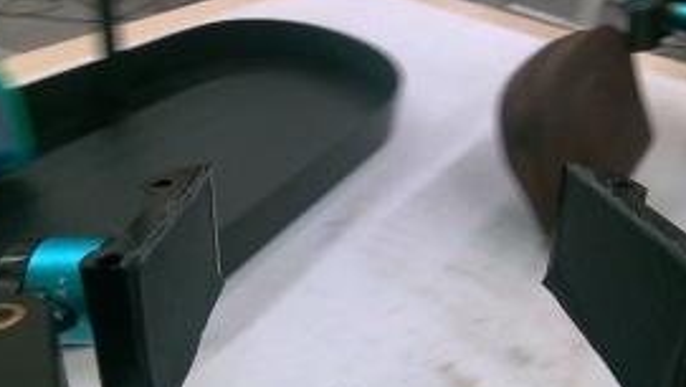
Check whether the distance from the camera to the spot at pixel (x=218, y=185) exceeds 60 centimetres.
no
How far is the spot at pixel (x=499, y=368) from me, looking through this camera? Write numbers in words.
twenty-one centimetres
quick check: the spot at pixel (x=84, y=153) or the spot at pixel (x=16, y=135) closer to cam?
the spot at pixel (x=16, y=135)
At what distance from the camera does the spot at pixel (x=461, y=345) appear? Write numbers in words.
twenty-two centimetres
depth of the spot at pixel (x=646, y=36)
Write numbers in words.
twenty-nine centimetres
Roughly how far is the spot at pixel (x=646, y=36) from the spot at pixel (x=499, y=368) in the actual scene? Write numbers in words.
nineteen centimetres
